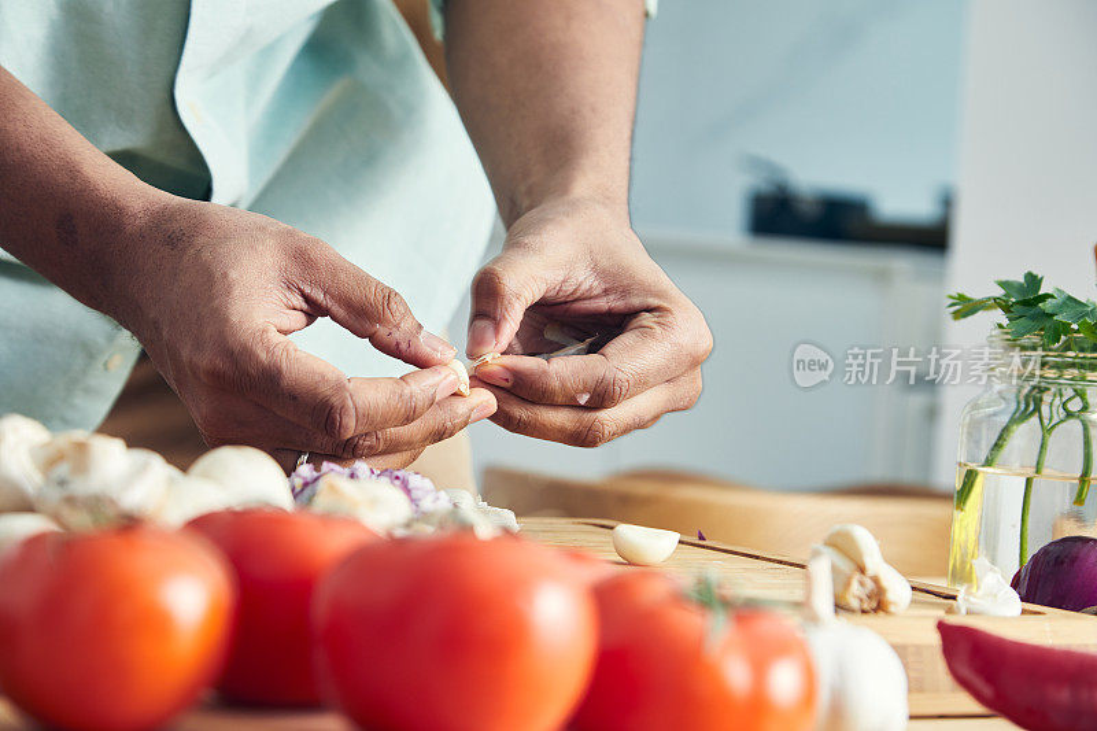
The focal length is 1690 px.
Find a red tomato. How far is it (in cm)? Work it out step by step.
Pixel: (276, 595)
Edges: (265, 702), (285, 512)
Size in the image = √((285 - 265)² + (702 - 512)²) = 191 px
Real size ≈ 6.3 cm
Distance = focal length · real size / size in the image = 1690 · 6.3 / 191 = 55.7 cm
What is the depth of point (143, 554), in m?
0.513
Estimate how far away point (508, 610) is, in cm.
50.8
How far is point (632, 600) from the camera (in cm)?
54.5
